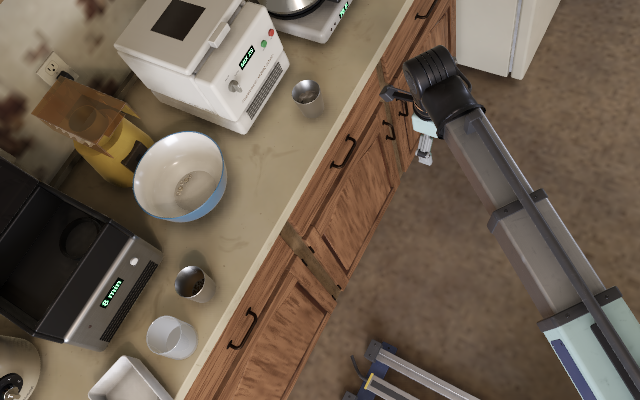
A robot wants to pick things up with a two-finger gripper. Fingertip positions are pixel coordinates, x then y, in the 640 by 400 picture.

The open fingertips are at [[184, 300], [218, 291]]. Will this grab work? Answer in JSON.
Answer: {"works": false, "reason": "blocked"}

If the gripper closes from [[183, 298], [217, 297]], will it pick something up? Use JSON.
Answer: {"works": false, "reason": "blocked"}

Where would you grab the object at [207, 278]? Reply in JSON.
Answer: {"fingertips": [[198, 305], [215, 277]]}

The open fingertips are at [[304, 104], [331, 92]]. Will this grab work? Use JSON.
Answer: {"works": false, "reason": "slips"}

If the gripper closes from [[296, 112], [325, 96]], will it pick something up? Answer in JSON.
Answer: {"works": true}

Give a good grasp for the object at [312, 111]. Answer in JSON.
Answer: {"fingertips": [[298, 113], [325, 100]]}

